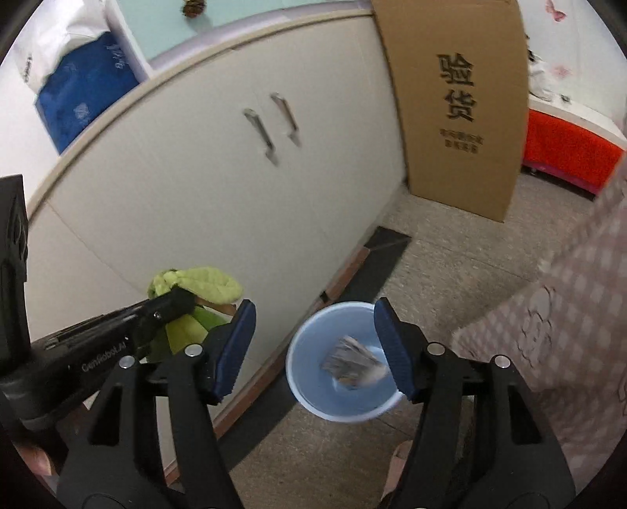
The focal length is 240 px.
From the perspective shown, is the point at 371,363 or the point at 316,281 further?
the point at 316,281

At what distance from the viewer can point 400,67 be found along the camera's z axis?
0.57 meters

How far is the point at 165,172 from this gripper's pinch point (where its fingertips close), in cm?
32.3

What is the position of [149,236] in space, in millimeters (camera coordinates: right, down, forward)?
(-263, -7, 320)

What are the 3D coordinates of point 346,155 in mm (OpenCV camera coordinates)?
(85, -230, 622)

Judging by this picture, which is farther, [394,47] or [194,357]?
[394,47]

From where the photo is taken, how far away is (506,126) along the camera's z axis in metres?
0.48

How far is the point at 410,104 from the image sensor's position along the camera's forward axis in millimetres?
662

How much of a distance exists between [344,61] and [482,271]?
754 millimetres

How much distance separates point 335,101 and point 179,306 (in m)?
0.56

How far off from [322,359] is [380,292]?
0.979 feet

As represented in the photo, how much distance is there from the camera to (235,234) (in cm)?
44.9

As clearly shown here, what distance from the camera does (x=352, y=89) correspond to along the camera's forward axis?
0.55 m

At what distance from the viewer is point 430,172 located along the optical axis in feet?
2.71

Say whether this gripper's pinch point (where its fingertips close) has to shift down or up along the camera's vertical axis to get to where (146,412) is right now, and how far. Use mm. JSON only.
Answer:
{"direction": "down", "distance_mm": 17}

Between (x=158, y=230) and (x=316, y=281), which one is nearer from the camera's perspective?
(x=158, y=230)

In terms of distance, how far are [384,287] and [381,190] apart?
34.1cm

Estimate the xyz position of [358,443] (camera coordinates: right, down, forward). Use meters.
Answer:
(0.117, 0.543, 0.471)

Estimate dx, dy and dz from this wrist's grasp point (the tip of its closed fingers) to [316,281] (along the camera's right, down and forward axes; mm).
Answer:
(4, 84, 580)

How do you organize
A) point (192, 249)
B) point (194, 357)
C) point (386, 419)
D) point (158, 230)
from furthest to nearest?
point (386, 419), point (192, 249), point (158, 230), point (194, 357)

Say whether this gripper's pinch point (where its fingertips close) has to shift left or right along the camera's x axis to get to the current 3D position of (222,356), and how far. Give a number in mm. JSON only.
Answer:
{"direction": "left", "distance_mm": 33}

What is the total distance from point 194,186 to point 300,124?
0.26 metres

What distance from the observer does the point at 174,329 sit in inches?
5.53

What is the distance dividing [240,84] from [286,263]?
41.2 centimetres

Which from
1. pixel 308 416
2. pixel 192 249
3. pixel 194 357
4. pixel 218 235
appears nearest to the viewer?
pixel 194 357

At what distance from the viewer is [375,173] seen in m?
0.76

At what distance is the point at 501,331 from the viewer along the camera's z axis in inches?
8.60
